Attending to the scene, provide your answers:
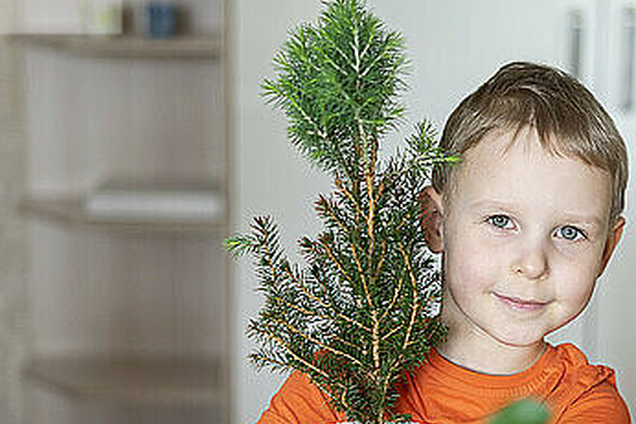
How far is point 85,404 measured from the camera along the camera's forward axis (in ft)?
9.24

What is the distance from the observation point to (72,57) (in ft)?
8.86

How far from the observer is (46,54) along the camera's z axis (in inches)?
106

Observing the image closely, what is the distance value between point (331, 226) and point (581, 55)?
135 centimetres

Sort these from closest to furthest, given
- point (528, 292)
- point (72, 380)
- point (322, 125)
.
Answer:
point (322, 125), point (528, 292), point (72, 380)

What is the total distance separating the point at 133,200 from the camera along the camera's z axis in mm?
2439

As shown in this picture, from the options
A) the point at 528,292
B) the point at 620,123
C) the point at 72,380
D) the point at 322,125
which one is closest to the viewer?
the point at 322,125

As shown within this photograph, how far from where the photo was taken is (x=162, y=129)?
273cm

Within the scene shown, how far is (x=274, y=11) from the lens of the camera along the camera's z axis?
2.12 metres

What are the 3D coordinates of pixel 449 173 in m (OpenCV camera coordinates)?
(0.11, -0.03, 1.01)

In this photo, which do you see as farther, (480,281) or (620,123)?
(620,123)

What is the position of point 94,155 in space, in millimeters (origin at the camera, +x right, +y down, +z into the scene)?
(-511, -130, 2737)

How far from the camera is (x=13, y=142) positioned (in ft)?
8.74

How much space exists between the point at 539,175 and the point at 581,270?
0.28ft

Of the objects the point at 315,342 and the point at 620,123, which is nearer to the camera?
the point at 315,342

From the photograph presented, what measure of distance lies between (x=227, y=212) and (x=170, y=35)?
0.55 m

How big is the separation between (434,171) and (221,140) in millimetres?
1684

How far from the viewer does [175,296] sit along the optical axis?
9.17 feet

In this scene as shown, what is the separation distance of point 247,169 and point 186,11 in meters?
0.68

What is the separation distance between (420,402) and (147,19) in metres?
1.75

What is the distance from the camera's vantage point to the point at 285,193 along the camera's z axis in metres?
2.16

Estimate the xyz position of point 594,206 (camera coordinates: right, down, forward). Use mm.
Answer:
(226, -5, 948)
